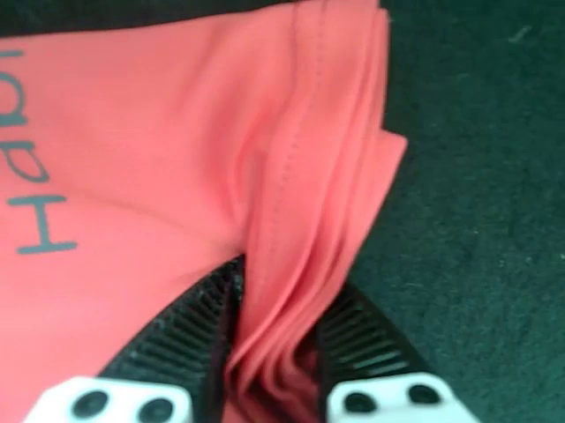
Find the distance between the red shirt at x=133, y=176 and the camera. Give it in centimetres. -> 11.9
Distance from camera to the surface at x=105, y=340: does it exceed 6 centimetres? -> Yes.
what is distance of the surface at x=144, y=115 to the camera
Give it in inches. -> 4.6
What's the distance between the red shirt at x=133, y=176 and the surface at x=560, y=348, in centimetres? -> 14.7
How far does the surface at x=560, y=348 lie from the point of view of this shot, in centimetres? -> 13.2
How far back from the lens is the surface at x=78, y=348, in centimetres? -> 12.3
